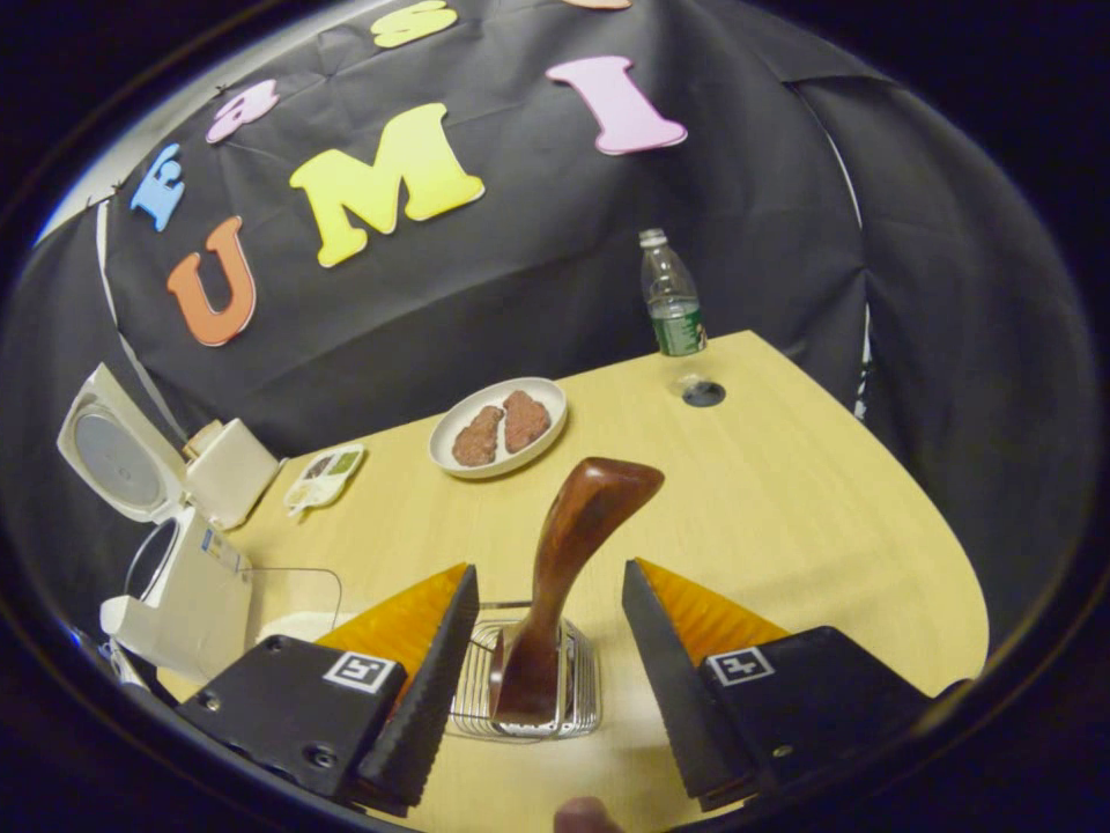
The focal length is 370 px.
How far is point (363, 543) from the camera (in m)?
0.395
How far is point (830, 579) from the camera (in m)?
0.178
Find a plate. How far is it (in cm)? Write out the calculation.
Location: (542, 389)
Opposite edges: (434, 462), (564, 396)
Size in pixels = √((564 - 434)² + (462 - 396)²) = 146 px
Real size ≈ 20.0 cm
Distance = focal length · real size / size in pixels = 370 · 20.0 / 146 = 50.7 cm
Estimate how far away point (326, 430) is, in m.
0.754
